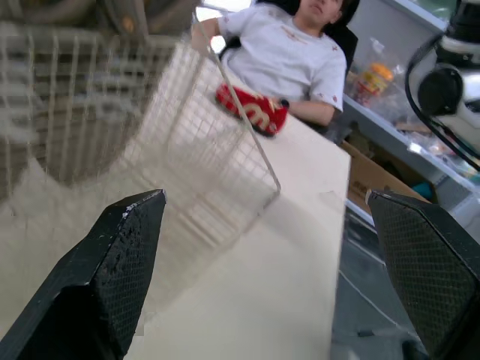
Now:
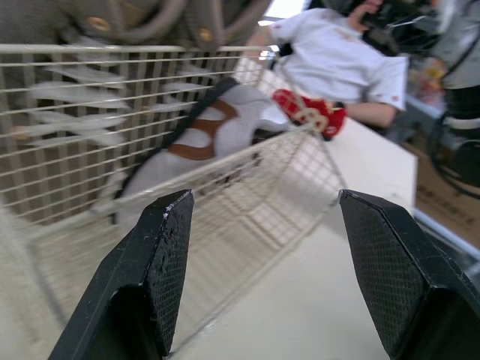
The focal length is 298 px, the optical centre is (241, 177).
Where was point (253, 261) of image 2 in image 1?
[188, 261]
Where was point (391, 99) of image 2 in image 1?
[331, 99]
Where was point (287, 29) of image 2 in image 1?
[235, 23]
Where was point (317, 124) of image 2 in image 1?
[259, 121]
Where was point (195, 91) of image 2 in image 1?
[122, 83]
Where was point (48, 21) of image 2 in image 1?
out of view
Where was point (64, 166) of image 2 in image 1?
out of view
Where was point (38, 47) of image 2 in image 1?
out of view
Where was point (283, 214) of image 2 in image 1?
[221, 212]
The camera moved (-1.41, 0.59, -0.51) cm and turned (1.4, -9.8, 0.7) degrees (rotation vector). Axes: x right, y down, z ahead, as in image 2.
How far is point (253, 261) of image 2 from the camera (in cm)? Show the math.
Same point in image 1: (188, 261)
Lens distortion: small
Corrected for the turn = (188, 261) rotated by (-1.4, 9.8, -0.7) degrees = (240, 268)
Parallax in x = 240 − 253 = -13 px
Pixels from centre = 240 − 241 = -1 px
Depth = (focal length × move right − pixels from centre × move ahead) / parallax = (298 × (-1.41) − (-1) × (-0.51)) / (-13) = (-420.18 − 0.51) / (-13) = -420.69 / (-13) = 32.4 cm
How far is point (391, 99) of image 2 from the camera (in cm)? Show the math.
Same point in image 1: (331, 99)
Lens distortion: small
Corrected for the turn = (331, 99) rotated by (-1.4, 9.8, -0.7) degrees = (388, 100)
Parallax in x = 388 − 391 = -3 px, too small to triangulate
Depth by eye ≈ 98.4 cm
